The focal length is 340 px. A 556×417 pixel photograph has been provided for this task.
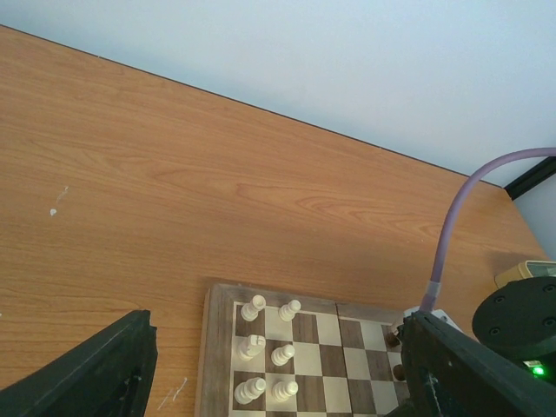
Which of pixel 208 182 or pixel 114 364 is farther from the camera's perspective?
pixel 208 182

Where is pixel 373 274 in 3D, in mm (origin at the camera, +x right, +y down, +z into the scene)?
(136, 91, 472)

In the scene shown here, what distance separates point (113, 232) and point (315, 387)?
25.6 centimetres

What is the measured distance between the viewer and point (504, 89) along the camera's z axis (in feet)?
2.06

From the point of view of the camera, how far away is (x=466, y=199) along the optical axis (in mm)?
716

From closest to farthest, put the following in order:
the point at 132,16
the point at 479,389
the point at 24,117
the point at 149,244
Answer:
the point at 479,389 < the point at 149,244 < the point at 24,117 < the point at 132,16

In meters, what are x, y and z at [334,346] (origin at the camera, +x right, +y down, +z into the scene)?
(0.062, 0.143, 0.353)

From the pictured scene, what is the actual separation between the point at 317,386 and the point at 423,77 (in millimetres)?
539

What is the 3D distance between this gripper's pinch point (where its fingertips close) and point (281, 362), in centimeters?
24.2

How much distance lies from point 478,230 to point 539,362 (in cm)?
56.5

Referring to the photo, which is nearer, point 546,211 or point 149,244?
point 149,244

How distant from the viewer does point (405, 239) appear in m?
0.55

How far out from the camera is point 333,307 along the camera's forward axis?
380mm

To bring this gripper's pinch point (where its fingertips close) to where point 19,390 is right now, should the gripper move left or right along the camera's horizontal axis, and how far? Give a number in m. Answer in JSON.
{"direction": "left", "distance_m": 0.043}

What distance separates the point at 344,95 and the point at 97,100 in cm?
40.9

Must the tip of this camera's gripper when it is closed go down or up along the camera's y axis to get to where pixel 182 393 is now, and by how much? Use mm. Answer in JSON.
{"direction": "down", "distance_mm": 126}

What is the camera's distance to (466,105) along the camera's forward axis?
65.6cm

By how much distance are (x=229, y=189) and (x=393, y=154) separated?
40.1cm

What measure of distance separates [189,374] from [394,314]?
24.8 centimetres

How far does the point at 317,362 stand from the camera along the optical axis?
0.33 metres

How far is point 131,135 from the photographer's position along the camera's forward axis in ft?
1.45

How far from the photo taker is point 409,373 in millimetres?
91

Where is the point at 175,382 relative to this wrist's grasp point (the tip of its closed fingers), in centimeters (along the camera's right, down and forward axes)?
(-8.9, 11.8, 20.1)

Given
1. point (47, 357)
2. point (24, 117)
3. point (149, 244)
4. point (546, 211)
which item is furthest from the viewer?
point (546, 211)

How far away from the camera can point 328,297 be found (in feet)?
1.38

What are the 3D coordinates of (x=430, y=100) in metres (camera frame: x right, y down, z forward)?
(0.295, -0.208, 0.642)

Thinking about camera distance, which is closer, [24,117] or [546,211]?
[24,117]
